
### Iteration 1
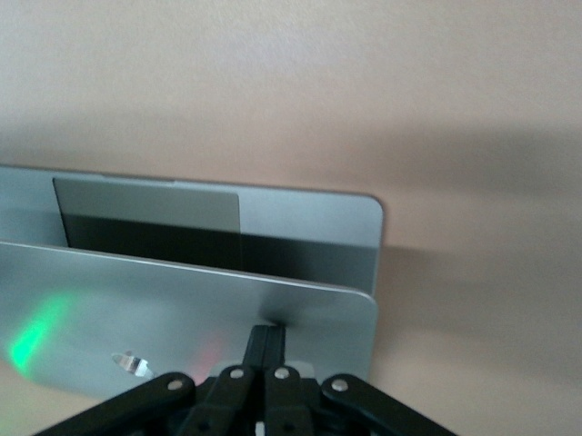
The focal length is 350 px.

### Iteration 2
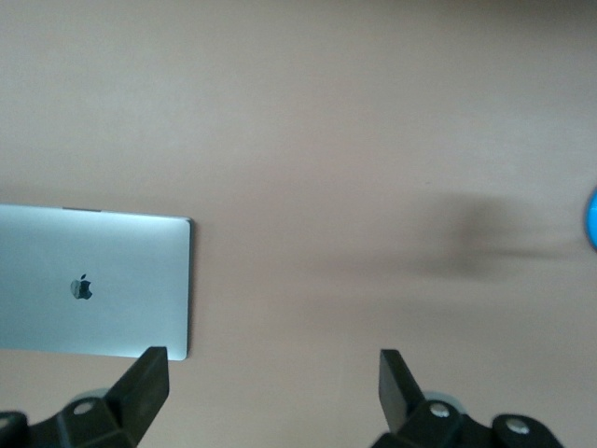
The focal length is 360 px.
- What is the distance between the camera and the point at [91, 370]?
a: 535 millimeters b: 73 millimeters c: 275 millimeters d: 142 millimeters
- a: 535 millimeters
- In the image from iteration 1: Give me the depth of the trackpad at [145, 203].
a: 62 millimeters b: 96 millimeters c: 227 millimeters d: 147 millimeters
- c: 227 millimeters
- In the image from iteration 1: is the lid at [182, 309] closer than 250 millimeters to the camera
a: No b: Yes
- b: Yes
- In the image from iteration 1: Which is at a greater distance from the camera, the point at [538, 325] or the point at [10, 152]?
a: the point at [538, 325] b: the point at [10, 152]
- b: the point at [10, 152]
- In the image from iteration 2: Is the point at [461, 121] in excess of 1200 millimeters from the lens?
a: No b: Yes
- a: No
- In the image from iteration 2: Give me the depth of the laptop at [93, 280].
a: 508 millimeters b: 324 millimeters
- a: 508 millimeters
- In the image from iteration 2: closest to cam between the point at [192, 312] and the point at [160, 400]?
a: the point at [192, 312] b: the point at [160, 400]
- b: the point at [160, 400]
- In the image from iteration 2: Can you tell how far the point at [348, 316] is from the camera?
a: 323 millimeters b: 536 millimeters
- b: 536 millimeters
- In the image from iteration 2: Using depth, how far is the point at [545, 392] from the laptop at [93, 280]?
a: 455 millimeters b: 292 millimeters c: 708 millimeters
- c: 708 millimeters
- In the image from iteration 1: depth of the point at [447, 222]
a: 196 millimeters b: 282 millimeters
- a: 196 millimeters
